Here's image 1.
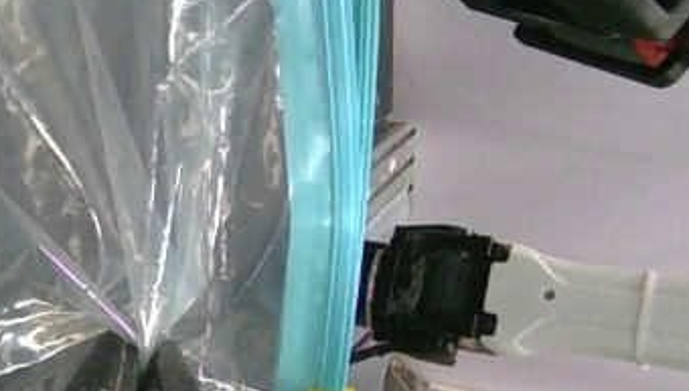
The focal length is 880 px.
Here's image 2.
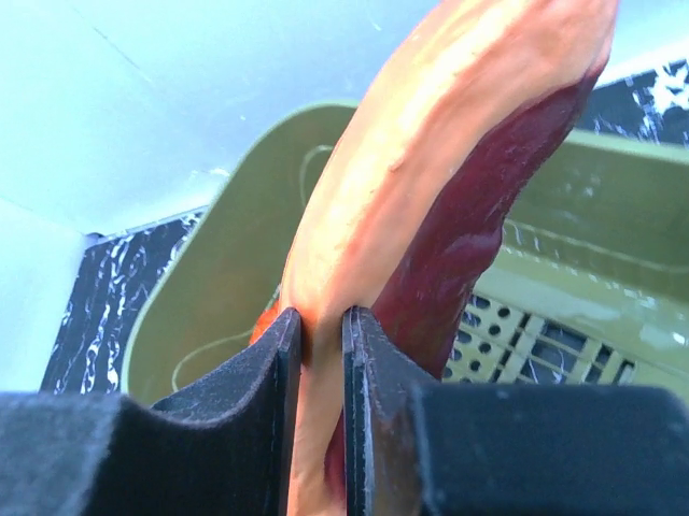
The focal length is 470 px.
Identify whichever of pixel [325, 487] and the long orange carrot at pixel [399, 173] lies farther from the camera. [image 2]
Pixel [325, 487].
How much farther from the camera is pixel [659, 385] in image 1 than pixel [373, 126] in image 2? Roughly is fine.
31 inches.
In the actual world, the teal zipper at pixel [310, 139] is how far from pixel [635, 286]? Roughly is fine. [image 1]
Approx. 17 inches.
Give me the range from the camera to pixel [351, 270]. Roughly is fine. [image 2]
Approx. 5 inches.
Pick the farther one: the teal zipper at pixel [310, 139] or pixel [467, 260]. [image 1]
Pixel [467, 260].
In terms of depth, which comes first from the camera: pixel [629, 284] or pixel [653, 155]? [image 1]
Pixel [629, 284].
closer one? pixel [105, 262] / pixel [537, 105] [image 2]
Pixel [537, 105].
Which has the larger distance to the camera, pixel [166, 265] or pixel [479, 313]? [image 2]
Pixel [166, 265].
